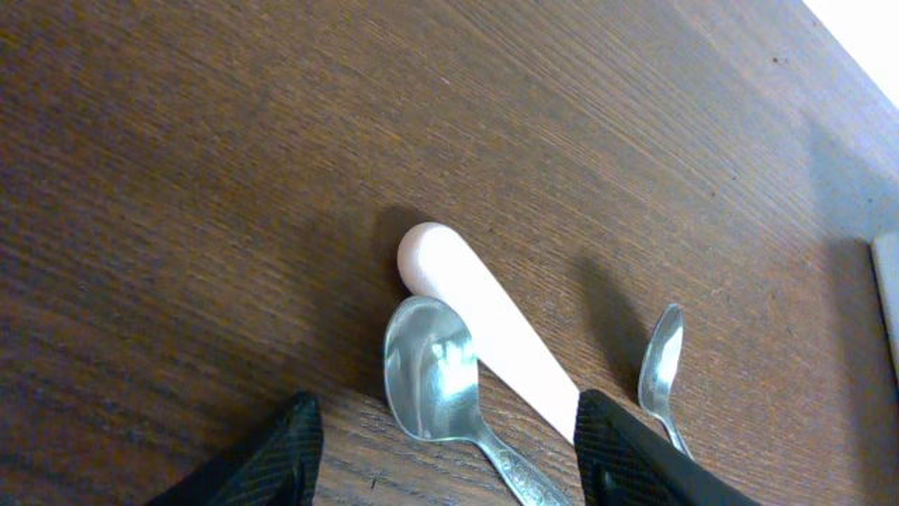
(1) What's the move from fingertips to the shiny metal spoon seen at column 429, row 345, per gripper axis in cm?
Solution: Left: 0.4 centimeters; up: 1.1 centimeters; forward: 0.9 centimeters
